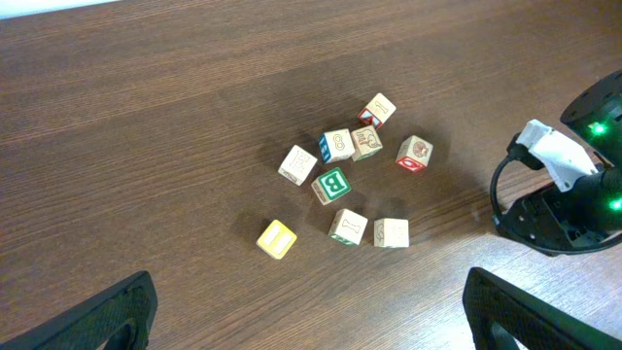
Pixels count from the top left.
(1) How far is the yellow-faced cube at (x=277, y=238) from my fingertips (millimeters)? Leave out the unit.
Solution: 231
